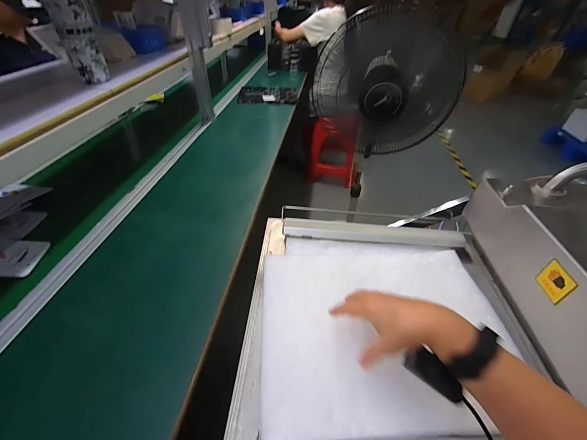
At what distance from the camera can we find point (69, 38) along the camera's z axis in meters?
0.556

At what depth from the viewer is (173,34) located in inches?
36.31

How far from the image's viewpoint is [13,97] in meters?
0.629

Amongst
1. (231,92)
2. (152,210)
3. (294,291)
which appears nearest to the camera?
(294,291)

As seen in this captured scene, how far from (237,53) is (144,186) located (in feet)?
5.751

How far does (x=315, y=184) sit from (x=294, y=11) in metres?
1.441

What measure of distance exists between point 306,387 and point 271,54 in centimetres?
171.7

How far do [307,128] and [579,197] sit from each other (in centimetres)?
149.3

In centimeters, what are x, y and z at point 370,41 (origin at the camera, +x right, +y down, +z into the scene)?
(43.9, -102.3, 156.4)

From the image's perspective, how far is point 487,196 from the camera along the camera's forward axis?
1.816 feet

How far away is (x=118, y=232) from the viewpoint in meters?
0.613

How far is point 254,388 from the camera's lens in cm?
40.6

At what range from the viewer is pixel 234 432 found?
36.5cm

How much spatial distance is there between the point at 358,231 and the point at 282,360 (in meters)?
0.338

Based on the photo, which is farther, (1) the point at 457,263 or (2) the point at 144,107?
(2) the point at 144,107

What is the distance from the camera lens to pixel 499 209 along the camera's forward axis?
51.5 centimetres

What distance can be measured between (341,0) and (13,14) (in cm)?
141.3

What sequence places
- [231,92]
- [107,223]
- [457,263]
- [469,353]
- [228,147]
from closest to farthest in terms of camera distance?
[469,353] → [457,263] → [107,223] → [228,147] → [231,92]

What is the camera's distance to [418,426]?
1.112 ft

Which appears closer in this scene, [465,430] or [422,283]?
[465,430]

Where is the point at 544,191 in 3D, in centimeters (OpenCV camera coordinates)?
(49.2, -5.6, 53.6)

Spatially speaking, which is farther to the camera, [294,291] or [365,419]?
[294,291]

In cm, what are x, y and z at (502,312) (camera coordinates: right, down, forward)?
(40.1, 17.8, 52.4)
